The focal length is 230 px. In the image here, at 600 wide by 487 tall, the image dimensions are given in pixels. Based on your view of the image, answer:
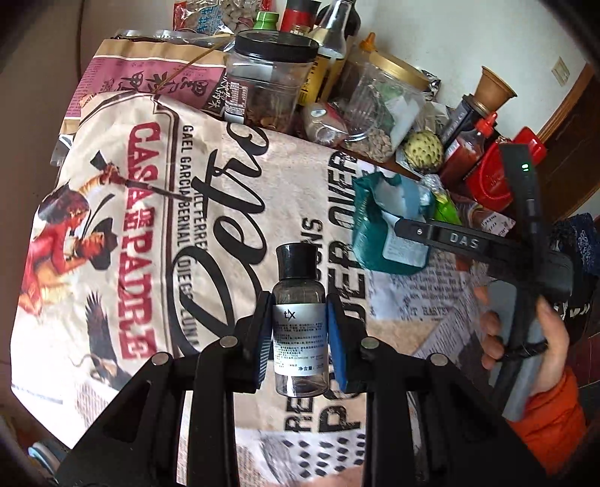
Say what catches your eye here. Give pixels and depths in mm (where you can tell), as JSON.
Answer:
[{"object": "small clear bottle", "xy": [298, 326]}, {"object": "green bumpy fruit", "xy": [423, 150], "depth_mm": 301}, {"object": "printed tablecloth", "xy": [150, 243], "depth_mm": 184}]

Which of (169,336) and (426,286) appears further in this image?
(426,286)

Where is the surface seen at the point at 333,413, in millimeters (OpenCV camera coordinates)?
(28, 146, 153)

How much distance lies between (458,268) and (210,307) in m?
0.306

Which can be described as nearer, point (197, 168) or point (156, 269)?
point (156, 269)

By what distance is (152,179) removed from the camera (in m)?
0.204

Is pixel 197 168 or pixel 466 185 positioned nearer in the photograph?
pixel 197 168

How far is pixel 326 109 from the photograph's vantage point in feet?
0.889

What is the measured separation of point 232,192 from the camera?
0.231 m

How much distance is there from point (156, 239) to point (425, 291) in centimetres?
28.9

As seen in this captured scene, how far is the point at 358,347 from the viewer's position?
7.3cm

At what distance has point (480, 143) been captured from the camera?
0.278m

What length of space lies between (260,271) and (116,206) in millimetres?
172

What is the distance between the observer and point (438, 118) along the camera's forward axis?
1.324 ft

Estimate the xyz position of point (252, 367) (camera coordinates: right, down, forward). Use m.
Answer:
(-0.016, 0.042, 0.068)

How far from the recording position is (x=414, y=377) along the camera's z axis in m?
0.060

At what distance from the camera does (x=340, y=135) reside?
0.281 metres
